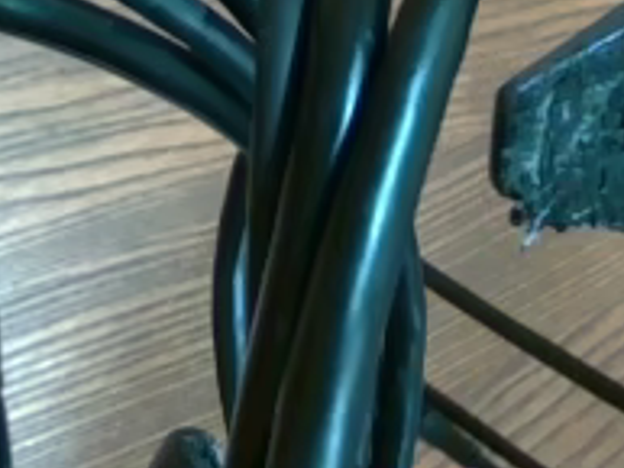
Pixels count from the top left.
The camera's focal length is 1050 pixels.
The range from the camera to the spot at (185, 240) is 15.0 in.
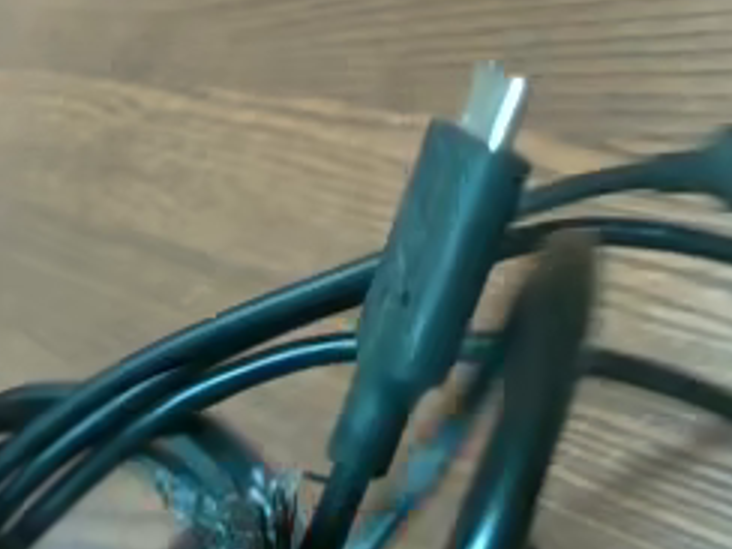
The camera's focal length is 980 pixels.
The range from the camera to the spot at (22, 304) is 19.3 in.
